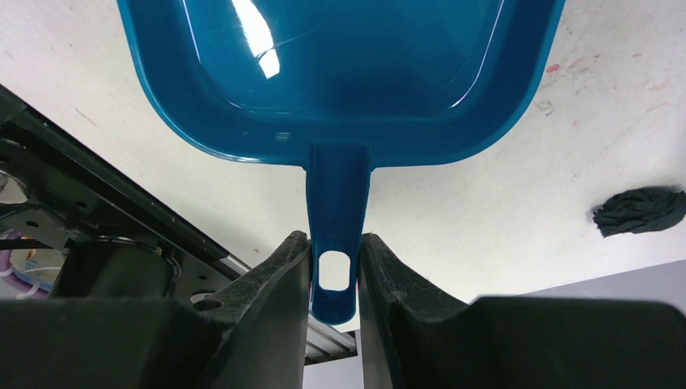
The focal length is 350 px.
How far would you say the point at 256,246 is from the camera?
25.2 centimetres

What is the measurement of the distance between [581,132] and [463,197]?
7.1cm

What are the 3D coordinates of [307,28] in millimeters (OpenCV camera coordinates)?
(-11, -56, 119)

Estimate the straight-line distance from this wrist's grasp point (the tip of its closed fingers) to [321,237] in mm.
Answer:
22

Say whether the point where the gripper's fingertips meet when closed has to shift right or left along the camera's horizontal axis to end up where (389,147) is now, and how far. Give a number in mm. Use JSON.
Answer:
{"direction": "right", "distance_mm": 19}

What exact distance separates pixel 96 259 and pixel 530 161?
0.829 ft

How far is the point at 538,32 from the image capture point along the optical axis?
99 millimetres

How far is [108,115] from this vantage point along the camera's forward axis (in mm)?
160

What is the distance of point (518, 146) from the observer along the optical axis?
0.622 feet

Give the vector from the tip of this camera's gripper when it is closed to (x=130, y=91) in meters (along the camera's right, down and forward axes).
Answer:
(-0.088, -0.063, 0.002)

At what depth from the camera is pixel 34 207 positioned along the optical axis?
20.0cm

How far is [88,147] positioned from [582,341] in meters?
0.208

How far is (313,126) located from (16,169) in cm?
16.4

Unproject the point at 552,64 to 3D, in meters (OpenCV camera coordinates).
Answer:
(0.093, -0.057, 0.153)

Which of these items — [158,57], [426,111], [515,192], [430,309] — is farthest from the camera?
[515,192]

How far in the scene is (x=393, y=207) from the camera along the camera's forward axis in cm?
22.5

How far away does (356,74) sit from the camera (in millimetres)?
125

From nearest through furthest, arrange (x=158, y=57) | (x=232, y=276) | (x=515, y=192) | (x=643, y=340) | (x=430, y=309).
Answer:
(x=643, y=340), (x=430, y=309), (x=158, y=57), (x=515, y=192), (x=232, y=276)

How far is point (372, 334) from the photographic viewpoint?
0.096 meters

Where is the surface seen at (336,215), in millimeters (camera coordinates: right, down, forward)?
(-1, 7, 122)

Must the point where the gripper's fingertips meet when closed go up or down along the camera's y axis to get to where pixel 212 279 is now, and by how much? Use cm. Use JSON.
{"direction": "down", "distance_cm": 4.9}

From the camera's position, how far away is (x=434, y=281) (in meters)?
0.314

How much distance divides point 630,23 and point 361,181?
0.131 m

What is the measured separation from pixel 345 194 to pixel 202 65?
0.067m

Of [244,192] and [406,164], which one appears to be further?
[244,192]

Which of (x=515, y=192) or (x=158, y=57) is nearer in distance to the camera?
(x=158, y=57)

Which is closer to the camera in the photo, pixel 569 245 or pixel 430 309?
pixel 430 309
